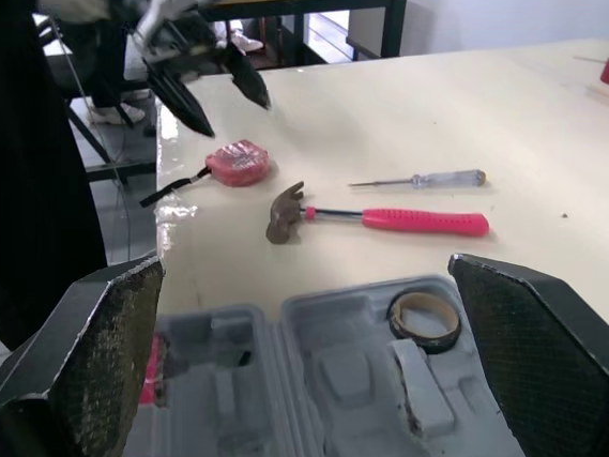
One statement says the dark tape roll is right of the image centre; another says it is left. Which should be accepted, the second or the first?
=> the first
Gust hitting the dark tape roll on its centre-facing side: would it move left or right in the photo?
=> right
